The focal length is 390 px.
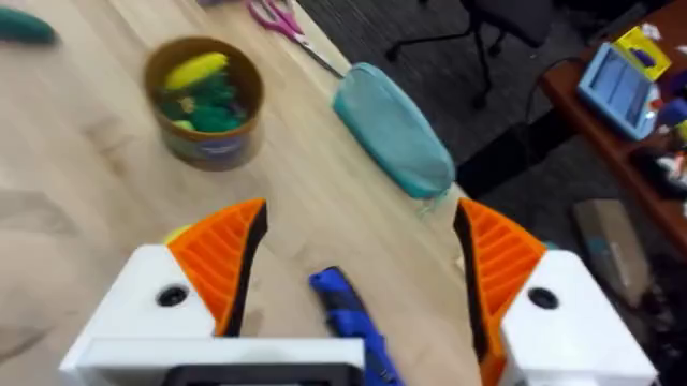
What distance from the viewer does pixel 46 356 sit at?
1.289 feet

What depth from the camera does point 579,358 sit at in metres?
0.098

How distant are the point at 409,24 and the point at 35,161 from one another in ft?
6.455

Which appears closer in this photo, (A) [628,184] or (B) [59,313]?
(B) [59,313]

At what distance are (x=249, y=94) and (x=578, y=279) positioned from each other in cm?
46.4

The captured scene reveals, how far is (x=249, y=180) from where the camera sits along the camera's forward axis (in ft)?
1.773

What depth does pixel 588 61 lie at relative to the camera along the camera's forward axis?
3.999ft

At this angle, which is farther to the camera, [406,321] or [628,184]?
[628,184]

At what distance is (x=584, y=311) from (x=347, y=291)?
0.405 meters

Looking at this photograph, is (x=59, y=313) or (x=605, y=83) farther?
(x=605, y=83)

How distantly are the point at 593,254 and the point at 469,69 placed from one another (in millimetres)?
1074

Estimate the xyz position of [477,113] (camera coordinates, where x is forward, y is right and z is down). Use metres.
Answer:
(1.957, 0.642, -0.370)

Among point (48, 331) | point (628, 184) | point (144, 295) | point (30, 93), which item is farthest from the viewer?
point (628, 184)

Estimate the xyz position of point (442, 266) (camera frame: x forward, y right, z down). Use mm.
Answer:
(606, 146, 123)

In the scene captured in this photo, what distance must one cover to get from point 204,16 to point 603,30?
2753mm

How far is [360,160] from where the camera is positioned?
62.1 cm

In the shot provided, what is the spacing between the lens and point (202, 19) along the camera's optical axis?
2.021ft

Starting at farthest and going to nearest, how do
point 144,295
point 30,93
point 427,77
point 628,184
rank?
1. point 427,77
2. point 628,184
3. point 30,93
4. point 144,295

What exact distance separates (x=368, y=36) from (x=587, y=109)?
1143 mm

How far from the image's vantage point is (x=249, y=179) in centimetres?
54.1

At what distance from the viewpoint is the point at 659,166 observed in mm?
1058

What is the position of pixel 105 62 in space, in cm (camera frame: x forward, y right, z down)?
(53.0, -32.8, -16.9)

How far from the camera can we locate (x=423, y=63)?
1.965 m
